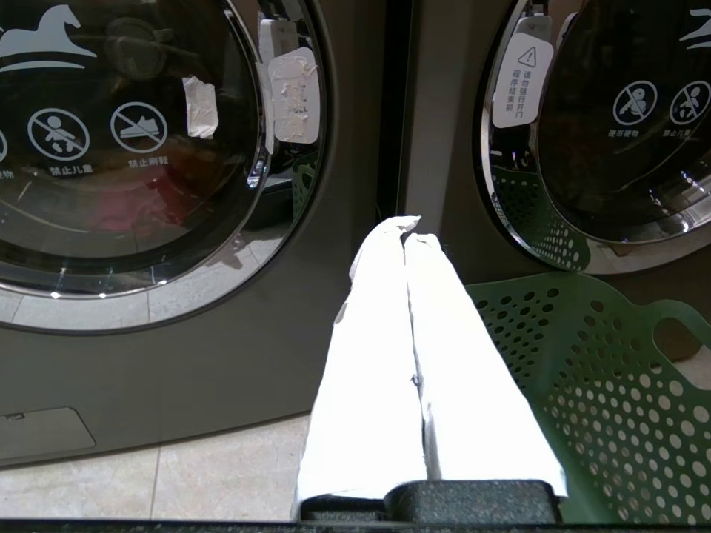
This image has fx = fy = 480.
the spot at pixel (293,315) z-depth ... 70.6 cm.
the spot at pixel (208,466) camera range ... 79.0 cm.
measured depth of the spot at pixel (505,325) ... 75.2 cm.
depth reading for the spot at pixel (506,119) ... 54.7 cm.
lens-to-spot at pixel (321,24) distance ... 47.5 cm.
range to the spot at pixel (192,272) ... 61.8 cm.
